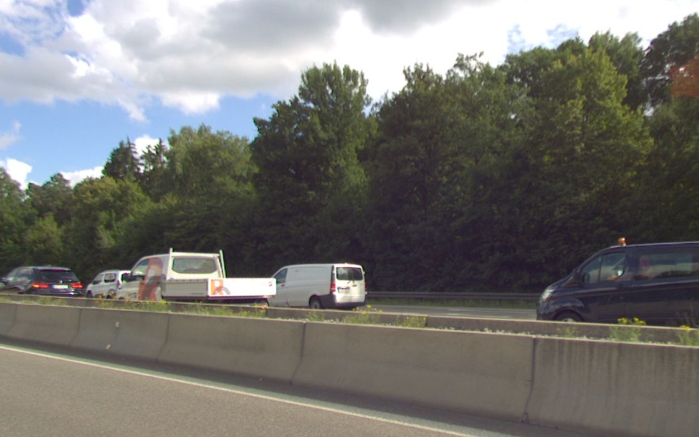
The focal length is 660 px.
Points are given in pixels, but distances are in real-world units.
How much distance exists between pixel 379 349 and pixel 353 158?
166ft

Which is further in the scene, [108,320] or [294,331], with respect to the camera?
[108,320]

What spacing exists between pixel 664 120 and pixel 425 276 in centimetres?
2173

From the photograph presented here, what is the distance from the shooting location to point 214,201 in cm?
6465

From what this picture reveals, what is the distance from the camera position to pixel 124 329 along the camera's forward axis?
1241 cm

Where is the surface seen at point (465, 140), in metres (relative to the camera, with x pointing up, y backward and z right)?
(4.78, -42.11, 7.43)

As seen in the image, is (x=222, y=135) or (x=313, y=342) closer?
(x=313, y=342)

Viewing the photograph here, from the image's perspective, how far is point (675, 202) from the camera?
1296 inches

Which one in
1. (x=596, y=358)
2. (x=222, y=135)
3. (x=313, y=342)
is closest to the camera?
(x=596, y=358)

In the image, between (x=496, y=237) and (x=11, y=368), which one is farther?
(x=496, y=237)

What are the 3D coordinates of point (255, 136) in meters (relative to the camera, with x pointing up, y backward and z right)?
(6.47, -56.08, -7.62)

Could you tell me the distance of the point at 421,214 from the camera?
46335 mm

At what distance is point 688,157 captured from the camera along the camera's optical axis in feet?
106

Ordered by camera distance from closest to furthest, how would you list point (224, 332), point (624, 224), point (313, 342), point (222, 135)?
point (313, 342), point (224, 332), point (624, 224), point (222, 135)

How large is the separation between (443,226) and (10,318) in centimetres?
3001

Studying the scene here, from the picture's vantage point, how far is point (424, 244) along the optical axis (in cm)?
4299

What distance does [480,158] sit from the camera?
4372 centimetres

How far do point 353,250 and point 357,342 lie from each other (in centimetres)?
4116

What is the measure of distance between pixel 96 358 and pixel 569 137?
30787 millimetres

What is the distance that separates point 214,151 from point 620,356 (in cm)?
6280

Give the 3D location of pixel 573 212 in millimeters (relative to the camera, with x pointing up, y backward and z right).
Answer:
(314, -36137, 12448)

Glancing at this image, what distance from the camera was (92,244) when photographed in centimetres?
7773

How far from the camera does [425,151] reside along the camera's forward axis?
46.6 meters
